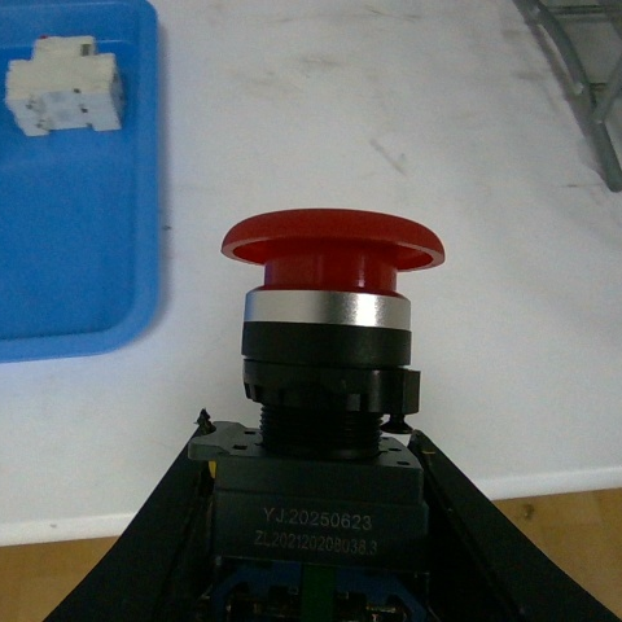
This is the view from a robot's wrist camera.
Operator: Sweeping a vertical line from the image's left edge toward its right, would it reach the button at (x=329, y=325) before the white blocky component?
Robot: no
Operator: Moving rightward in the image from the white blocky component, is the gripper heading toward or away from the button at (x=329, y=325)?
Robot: toward
